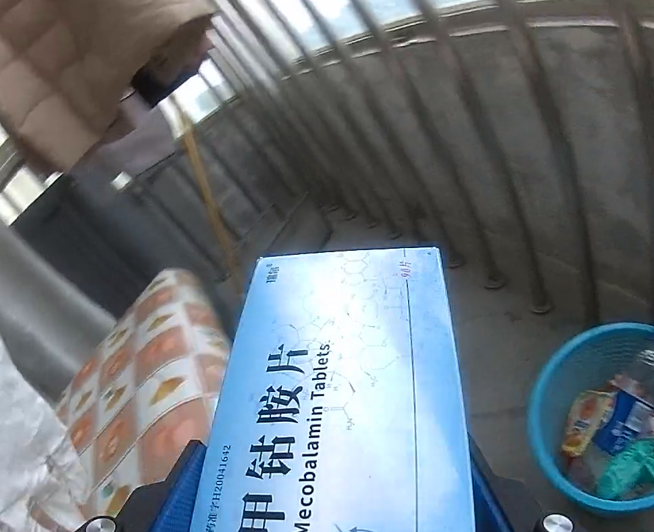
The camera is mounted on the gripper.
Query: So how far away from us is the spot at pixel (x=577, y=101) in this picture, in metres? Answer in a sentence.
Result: The spot at pixel (x=577, y=101) sits 0.532 metres from the camera.
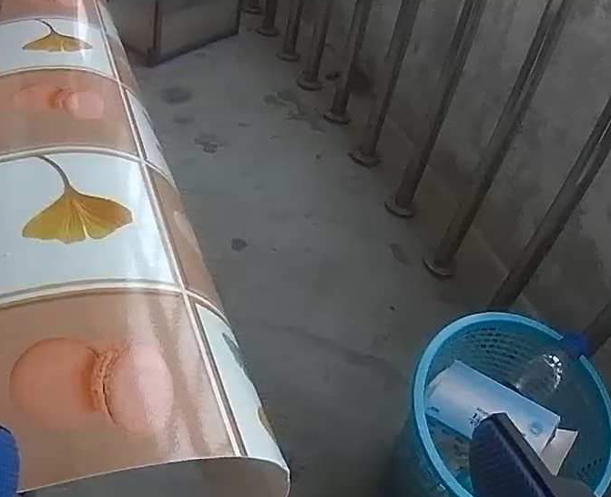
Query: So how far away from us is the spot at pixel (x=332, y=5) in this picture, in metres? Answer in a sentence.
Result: The spot at pixel (x=332, y=5) sits 1.194 metres from the camera.
